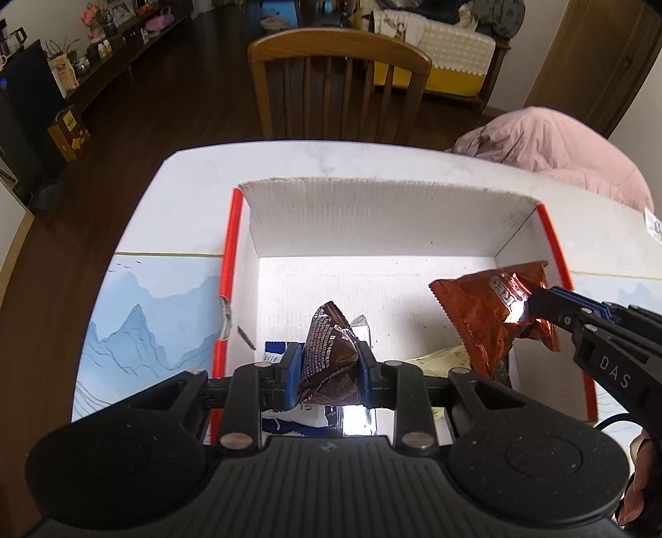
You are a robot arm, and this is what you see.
For this image, determine the depth of the wooden chair located at <338, 43>. No need to be exact.
Answer:
24 in, roughly.
Of the pink jacket located at <550, 153> and the dark brown snack packet located at <329, 352>, which one is farther from the camera?
Answer:
The pink jacket, it's more distant.
What depth does the camera see the white cardboard box located at <372, 215> at? No need to be exact.
Answer:
Around 11 in.
If I'm looking through this camera, how far away is the spot at pixel <413, 32>? No need to be exact.
Answer:
It's about 48 in away.
Estimate, in the real 3D scene, the distance from the spot at pixel <576, 378> to the dark brown snack packet located at <329, 352>. No need to be exact.
Answer:
About 9 in.
What distance is the blue mountain-print mat located at <153, 323> from the camera at? No need to be exact.
Answer:
Depth: 11 in.
Which of these two is further from the camera: the spot at pixel <501, 146>, the spot at pixel <281, 145>?
Answer:
The spot at pixel <501, 146>, by depth.
